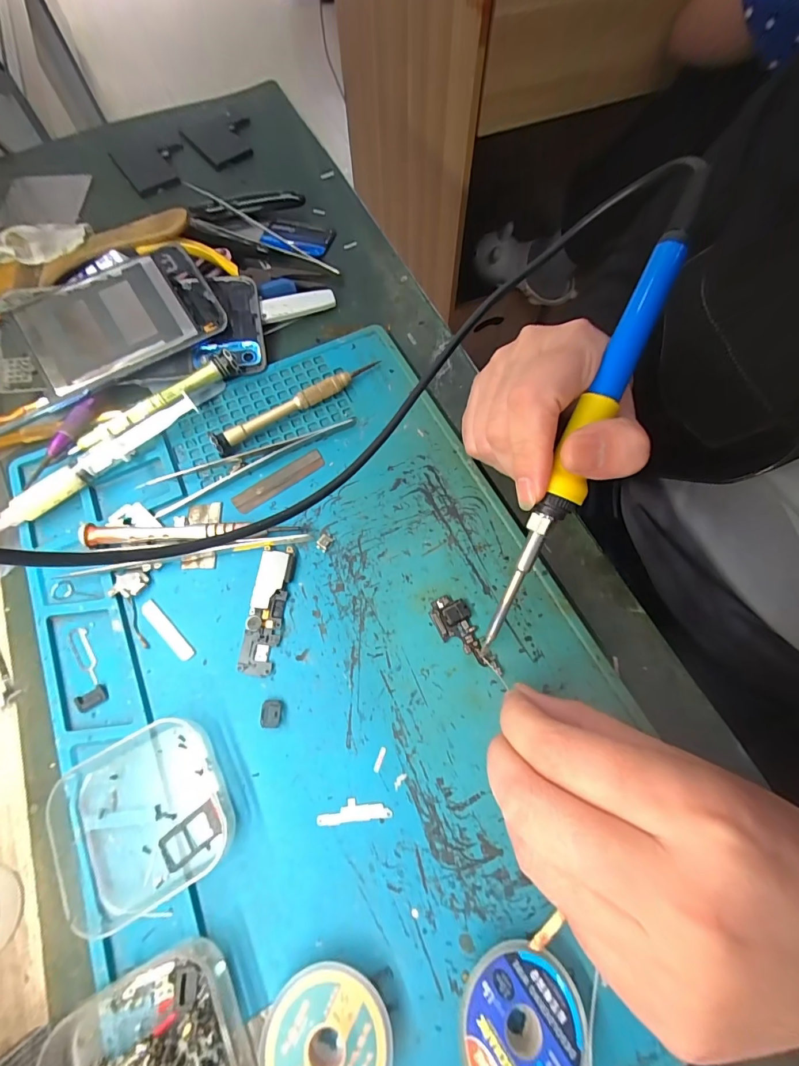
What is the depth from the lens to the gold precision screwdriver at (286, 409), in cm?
25.7
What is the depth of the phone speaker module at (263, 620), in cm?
21.6
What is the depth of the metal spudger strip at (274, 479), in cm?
24.4
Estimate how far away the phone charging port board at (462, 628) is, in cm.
20.9
